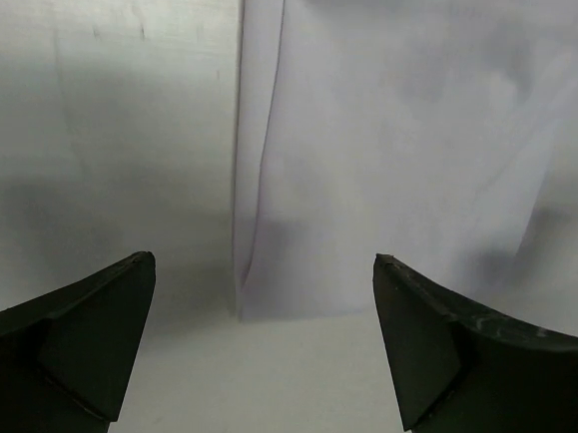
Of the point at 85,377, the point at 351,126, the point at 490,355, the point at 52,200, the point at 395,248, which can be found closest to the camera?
the point at 490,355

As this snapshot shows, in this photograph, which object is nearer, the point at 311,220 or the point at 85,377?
the point at 85,377

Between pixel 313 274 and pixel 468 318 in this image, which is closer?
pixel 468 318

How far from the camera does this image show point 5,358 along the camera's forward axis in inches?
2.68

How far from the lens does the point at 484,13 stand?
22.2 cm

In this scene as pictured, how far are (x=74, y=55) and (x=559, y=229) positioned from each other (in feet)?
1.199

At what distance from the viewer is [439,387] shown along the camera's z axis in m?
0.089

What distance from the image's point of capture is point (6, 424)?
0.070m

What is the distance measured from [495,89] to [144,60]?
0.207 meters

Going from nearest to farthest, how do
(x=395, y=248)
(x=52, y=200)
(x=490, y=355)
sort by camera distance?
(x=490, y=355), (x=52, y=200), (x=395, y=248)

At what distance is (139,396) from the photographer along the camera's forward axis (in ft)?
0.716

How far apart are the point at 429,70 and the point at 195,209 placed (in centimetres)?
15.0

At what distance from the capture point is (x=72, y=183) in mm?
165

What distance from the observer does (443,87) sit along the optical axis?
0.229m

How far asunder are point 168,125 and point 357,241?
0.432 ft

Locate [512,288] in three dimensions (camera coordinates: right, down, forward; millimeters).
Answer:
(188, 61, 333)

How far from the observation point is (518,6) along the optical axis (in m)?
0.231

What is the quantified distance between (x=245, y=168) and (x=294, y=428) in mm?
201

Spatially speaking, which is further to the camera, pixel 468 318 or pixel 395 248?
pixel 395 248

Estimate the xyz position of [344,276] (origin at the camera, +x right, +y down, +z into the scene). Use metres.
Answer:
(0.035, 0.038, 0.249)

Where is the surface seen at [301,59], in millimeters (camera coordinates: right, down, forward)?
(6, -75, 188)

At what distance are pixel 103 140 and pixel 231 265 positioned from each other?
90mm

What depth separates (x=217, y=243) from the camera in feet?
0.670
